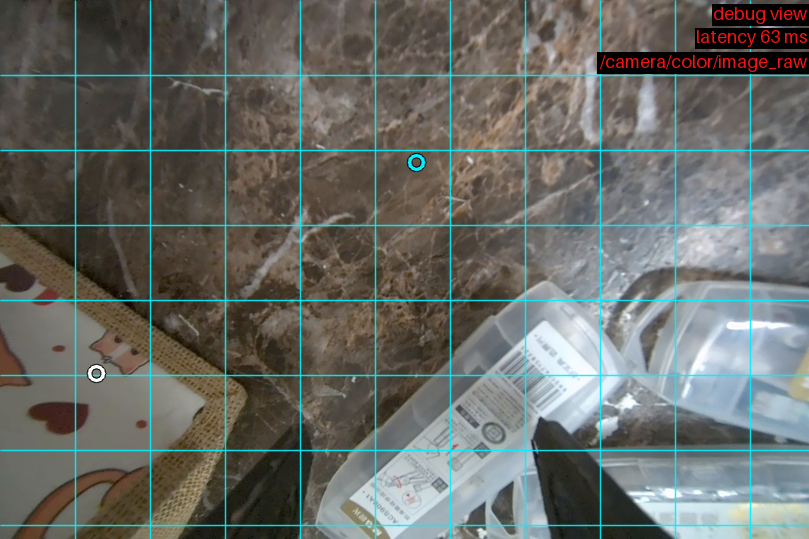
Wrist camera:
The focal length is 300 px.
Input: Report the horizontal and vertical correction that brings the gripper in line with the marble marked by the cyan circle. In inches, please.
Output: 0.1 in to the left, 2.8 in up.
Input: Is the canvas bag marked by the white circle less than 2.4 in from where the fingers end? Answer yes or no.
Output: No.
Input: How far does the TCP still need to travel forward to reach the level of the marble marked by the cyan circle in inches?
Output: 2.0 in.
